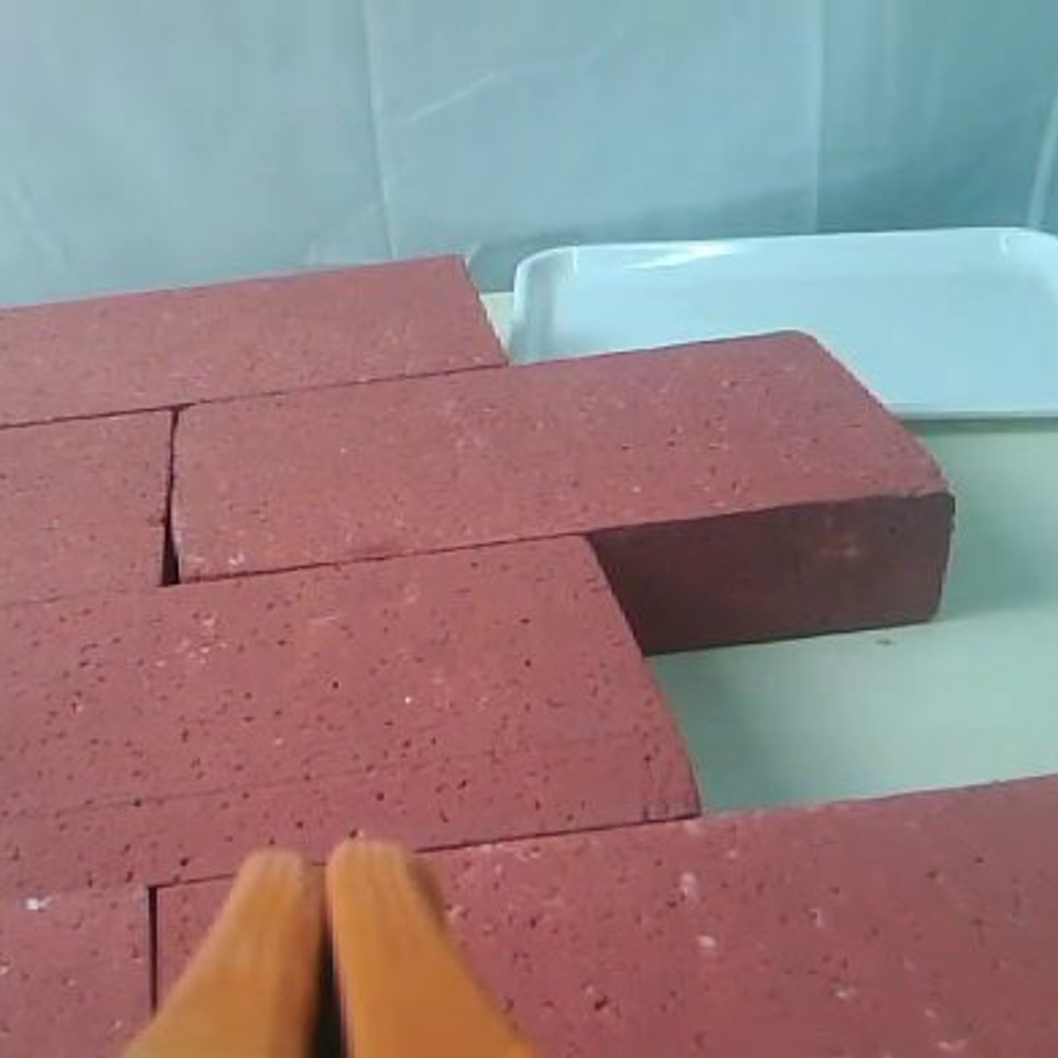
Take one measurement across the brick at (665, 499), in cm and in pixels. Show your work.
Real size ≈ 23.0 cm
Edge pixels: (179, 556), (935, 468)
Size in pixels = √((935 − 179)² + (556 − 468)²) = 761 px
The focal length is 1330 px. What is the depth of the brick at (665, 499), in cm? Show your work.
Depth = focal length × real size / size in pixels = 1330 × 23.0 / 761 = 40.2 cm
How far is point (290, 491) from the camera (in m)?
0.43
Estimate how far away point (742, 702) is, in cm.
40.1
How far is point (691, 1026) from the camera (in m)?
0.25
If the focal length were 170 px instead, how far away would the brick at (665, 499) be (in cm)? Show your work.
Depth = focal length × real size / size in pixels = 170 × 23.0 / 761 = 5.1 cm
